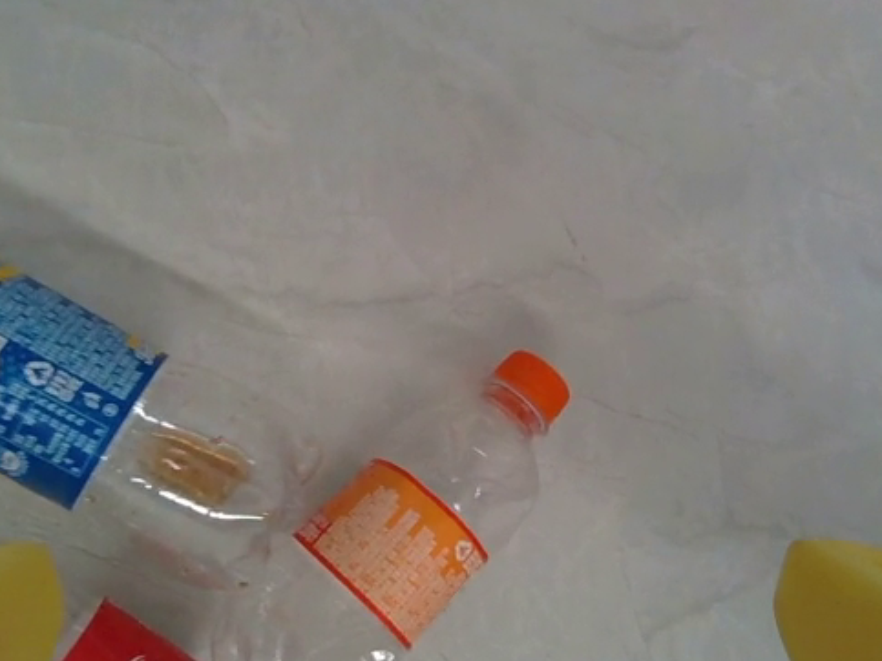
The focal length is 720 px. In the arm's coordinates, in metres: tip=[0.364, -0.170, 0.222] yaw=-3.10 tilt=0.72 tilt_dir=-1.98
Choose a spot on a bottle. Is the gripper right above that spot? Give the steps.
Bottle: at (335, 599)
Where the gripper would land: (230, 487)
Offset right in the picture ≈ 0.027 m
Offset up in the picture ≈ -0.032 m
Picture right, in the arm's axes = (cos(yaw), sin(yaw)) = (cos(-3.10), sin(-3.10)) = (-0.999, -0.042)
Picture up, in the arm's axes = (-sin(yaw), cos(yaw)) = (0.042, -0.999)
Move = offset right × picture right + offset up × picture up = 0.027 × (-0.999, -0.042) + (-0.032) × (0.042, -0.999) = (-0.028, 0.031) m
Goal = tip + move = (0.364, -0.170) + (-0.028, 0.031) = (0.336, -0.139) m
Distance to move = √((-0.028)² + 0.031²) = 0.042 m
Lined up (within 0.02 m)? 0.042 ≥ 0.02, so no
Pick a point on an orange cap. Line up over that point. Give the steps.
Orange cap: at (525, 371)
Where the gripper would land: (230, 487)
Offset right in the picture ≈ 0.104 m
Offset up in the picture ≈ 0.043 m
Picture right, in the arm's axes = (cos(yaw), sin(yaw)) = (cos(-3.10), sin(-3.10)) = (-0.999, -0.042)
Picture up, in the arm's axes = (-sin(yaw), cos(yaw)) = (0.042, -0.999)
Move = offset right × picture right + offset up × picture up = 0.104 × (-0.999, -0.042) + 0.043 × (0.042, -0.999) = (-0.102, -0.047) m
Goal = tip + move = (0.364, -0.170) + (-0.102, -0.047) = (0.262, -0.217) m
Distance to move = √((-0.102)² + (-0.047)²) = 0.112 m
Lined up already (within 0.02 m)? 0.112 ≥ 0.02, so no
